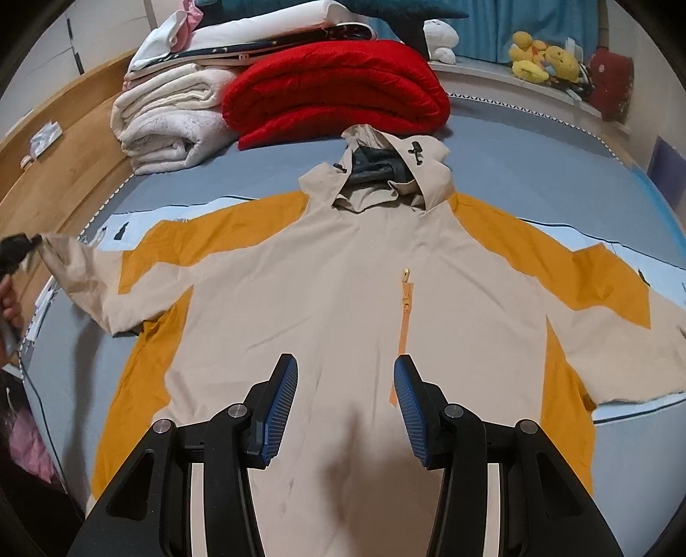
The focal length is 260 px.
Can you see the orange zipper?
Yes

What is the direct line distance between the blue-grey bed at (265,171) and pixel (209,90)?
About 14.4 in

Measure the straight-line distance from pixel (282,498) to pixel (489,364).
About 9.4 in

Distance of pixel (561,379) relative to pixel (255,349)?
About 13.4 in

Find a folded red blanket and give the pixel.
(334,85)

